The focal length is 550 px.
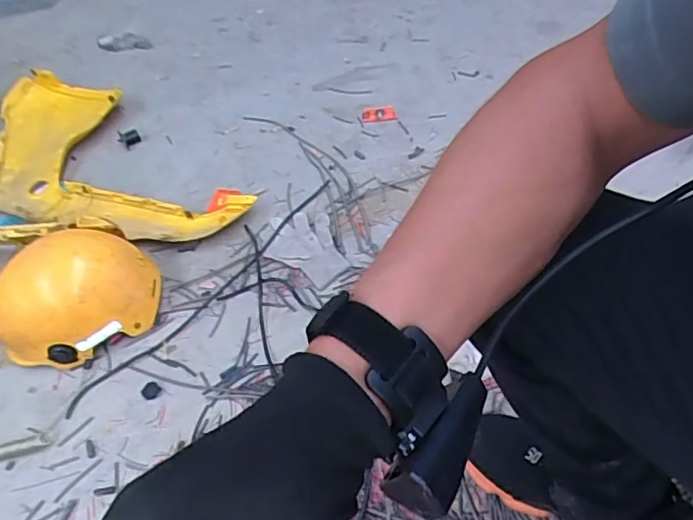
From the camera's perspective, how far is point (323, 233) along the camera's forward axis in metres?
1.033

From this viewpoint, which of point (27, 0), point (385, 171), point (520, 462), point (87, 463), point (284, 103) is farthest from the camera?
point (27, 0)

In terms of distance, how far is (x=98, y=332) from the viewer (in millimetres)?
906

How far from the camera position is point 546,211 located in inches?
10.86

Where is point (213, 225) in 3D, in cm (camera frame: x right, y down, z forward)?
(-24.2, -6.3, 105.9)

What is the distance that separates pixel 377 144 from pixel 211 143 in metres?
0.390

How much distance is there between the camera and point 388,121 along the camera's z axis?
1253 mm

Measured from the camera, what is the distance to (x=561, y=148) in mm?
273

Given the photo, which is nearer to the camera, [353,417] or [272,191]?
[353,417]

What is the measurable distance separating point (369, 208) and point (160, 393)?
48.4 centimetres

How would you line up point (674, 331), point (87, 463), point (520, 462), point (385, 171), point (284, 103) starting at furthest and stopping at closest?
point (284, 103)
point (385, 171)
point (87, 463)
point (520, 462)
point (674, 331)

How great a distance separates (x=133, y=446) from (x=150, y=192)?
23.34 inches

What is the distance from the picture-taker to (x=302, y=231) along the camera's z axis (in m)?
1.032

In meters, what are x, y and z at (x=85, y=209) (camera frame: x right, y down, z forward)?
(-0.529, -0.102, 1.205)

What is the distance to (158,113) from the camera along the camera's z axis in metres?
1.440

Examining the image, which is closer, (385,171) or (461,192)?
(461,192)

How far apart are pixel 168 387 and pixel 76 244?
0.879 feet

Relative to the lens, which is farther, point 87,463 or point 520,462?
point 87,463

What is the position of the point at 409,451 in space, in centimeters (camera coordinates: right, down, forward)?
(3.0, 8.9, 25.2)

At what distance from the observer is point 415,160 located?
113.9 centimetres

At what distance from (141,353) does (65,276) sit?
161 millimetres

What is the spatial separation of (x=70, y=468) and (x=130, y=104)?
968mm

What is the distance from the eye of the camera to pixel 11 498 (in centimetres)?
79.0
